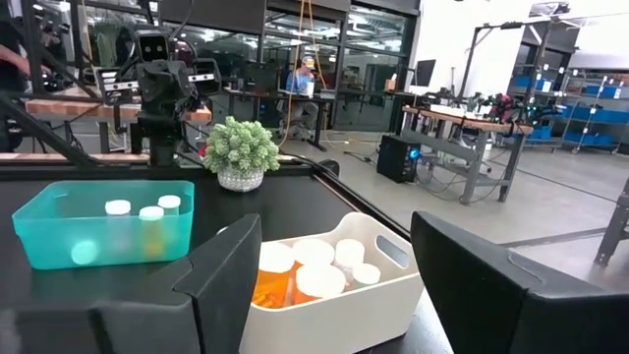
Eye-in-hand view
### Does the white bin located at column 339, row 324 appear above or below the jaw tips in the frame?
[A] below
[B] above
A

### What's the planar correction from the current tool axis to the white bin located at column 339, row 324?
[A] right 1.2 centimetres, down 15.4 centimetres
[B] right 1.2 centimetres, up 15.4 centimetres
A

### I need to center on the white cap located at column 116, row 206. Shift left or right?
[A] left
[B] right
A

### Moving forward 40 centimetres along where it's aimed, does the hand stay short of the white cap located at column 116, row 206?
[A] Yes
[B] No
B

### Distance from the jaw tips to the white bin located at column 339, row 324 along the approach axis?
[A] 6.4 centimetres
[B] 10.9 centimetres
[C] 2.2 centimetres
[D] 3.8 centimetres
B

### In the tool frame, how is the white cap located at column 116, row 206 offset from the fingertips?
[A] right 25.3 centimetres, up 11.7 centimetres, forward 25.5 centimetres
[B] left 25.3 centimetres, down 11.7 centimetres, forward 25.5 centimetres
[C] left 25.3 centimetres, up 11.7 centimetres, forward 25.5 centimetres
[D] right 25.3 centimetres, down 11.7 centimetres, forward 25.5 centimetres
B

